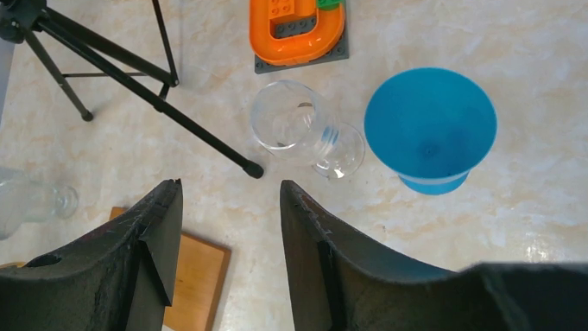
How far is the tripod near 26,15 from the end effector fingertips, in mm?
310 mm.

